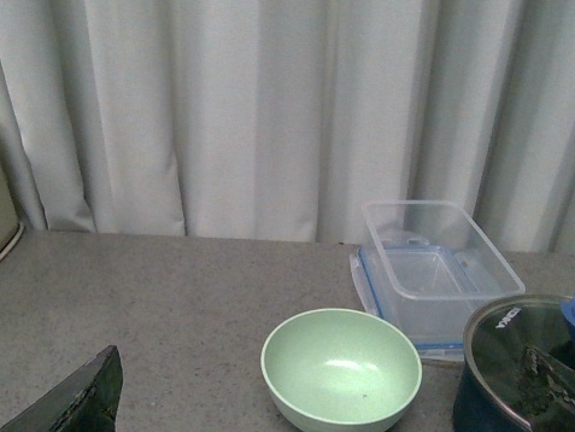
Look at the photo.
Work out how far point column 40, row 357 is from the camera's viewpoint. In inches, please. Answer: Roughly 18.5 inches from the viewpoint.
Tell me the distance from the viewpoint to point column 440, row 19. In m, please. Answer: It's 0.588 meters away.
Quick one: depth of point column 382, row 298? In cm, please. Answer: I'd say 51.1 centimeters.
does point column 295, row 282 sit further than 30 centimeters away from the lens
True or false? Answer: true
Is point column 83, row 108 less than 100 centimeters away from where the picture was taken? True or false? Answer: true
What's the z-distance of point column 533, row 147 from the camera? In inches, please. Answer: It's roughly 24.8 inches from the lens.
